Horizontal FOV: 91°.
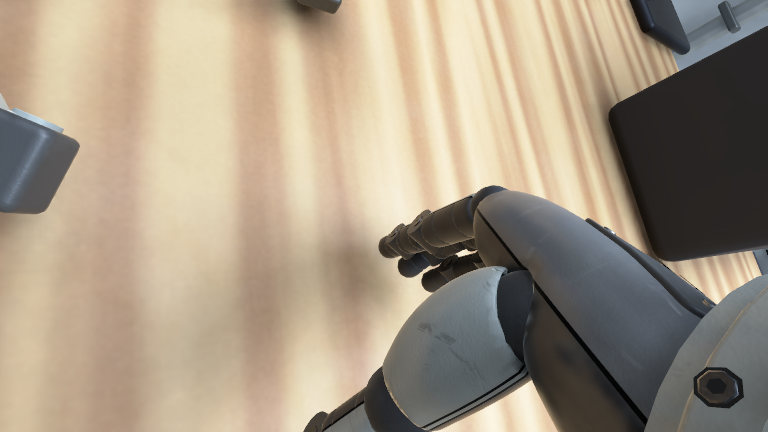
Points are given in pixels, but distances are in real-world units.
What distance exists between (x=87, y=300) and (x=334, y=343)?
100mm

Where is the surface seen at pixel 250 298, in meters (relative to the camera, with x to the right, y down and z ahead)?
(-0.059, 0.037, 0.168)

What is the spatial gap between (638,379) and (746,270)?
682 mm

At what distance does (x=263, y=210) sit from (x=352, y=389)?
96mm

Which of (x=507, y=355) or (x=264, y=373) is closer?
(x=507, y=355)

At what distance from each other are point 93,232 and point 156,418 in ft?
0.241

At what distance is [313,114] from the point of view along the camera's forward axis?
0.707 feet

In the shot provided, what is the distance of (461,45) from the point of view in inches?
12.46

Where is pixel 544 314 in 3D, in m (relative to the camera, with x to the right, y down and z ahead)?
(0.028, 0.017, 0.065)

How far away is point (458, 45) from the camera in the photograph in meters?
0.314

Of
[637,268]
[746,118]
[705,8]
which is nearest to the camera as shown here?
[637,268]

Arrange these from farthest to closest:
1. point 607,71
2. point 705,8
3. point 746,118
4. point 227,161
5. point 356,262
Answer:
point 705,8 → point 607,71 → point 746,118 → point 356,262 → point 227,161

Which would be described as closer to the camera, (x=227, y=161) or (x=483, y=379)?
(x=483, y=379)

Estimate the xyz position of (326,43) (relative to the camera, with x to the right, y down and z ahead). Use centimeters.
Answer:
(-3.6, -10.7, 23.7)

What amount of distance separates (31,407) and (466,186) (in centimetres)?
24.0

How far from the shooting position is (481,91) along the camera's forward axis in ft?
1.025

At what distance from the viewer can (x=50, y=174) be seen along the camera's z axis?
0.108 meters

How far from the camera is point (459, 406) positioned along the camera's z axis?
0.078 meters

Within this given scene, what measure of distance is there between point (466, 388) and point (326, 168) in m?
0.155

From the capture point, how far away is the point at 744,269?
0.531m

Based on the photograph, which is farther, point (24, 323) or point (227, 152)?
point (227, 152)

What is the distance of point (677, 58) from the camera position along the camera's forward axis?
206.6 centimetres

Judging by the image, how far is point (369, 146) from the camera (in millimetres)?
231
